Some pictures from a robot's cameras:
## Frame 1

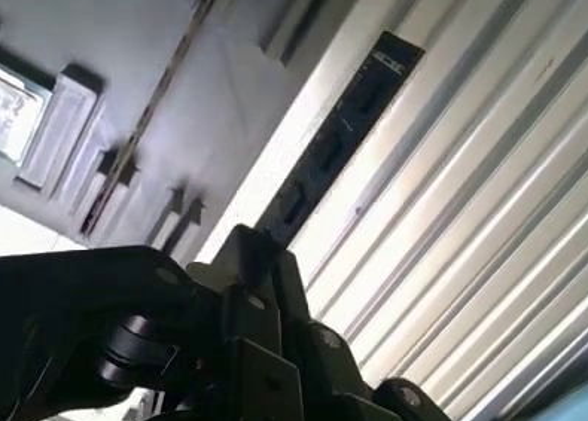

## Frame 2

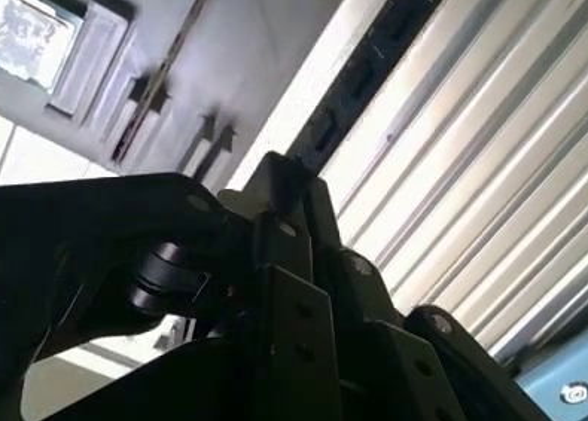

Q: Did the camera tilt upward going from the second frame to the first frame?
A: Yes
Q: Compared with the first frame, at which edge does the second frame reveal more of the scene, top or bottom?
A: Bottom
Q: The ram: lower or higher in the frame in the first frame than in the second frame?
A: Lower
